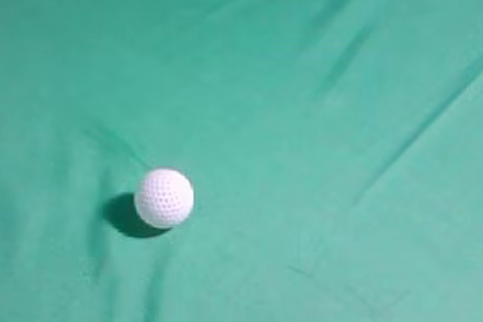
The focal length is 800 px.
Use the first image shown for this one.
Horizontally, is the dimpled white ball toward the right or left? left
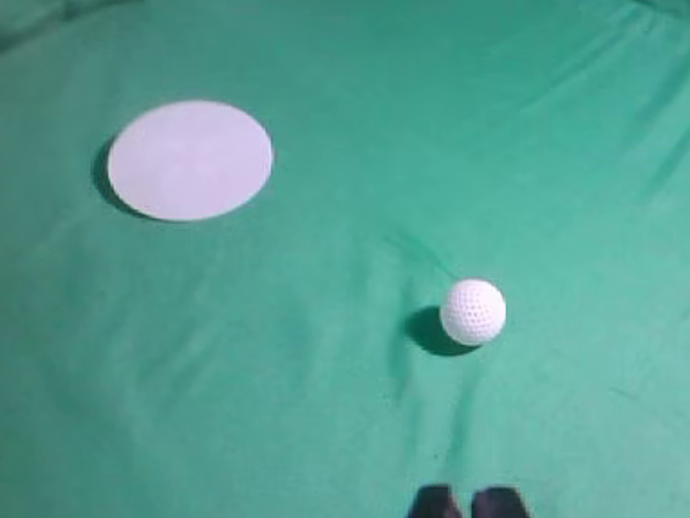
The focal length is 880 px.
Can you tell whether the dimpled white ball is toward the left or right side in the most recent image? right
